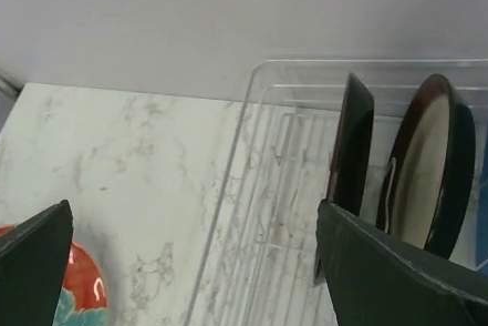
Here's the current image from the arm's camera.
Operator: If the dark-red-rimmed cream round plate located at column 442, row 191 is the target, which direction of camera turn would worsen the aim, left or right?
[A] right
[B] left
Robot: [B]
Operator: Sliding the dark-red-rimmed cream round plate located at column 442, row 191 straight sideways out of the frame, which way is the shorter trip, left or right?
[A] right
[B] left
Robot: [A]
